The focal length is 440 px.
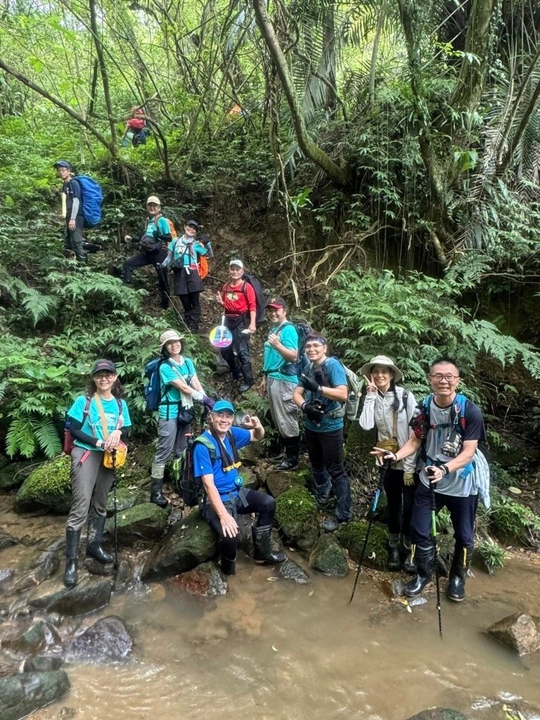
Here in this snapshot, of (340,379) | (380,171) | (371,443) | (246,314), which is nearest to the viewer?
(340,379)

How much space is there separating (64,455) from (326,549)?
3975mm

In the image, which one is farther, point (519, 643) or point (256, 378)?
point (256, 378)

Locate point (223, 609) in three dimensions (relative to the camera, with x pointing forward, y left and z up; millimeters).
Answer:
(4410, 469, -2498)

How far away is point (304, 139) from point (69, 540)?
279 inches

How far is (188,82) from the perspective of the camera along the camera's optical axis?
1314 cm

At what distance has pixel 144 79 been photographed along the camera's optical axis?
13.2m

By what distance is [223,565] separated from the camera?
4.89 metres

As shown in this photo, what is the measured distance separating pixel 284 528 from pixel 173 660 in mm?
2037

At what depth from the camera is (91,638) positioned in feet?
13.0

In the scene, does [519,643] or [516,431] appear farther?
[516,431]

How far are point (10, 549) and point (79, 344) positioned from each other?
11.1 feet

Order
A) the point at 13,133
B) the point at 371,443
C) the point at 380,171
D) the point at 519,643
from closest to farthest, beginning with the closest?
the point at 519,643 < the point at 371,443 < the point at 380,171 < the point at 13,133

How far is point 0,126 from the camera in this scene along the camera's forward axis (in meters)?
13.4

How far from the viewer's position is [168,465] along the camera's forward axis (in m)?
6.23

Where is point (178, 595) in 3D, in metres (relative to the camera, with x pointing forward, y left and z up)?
(4.59, 0.95, -2.46)

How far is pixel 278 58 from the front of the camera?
611cm

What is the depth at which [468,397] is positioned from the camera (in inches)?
264

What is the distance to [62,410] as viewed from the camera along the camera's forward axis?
660 centimetres

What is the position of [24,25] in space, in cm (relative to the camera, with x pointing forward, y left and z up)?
(988, 550, 750)

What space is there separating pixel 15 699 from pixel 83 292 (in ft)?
21.0

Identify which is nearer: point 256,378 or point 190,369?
point 190,369

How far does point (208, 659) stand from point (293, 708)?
85cm
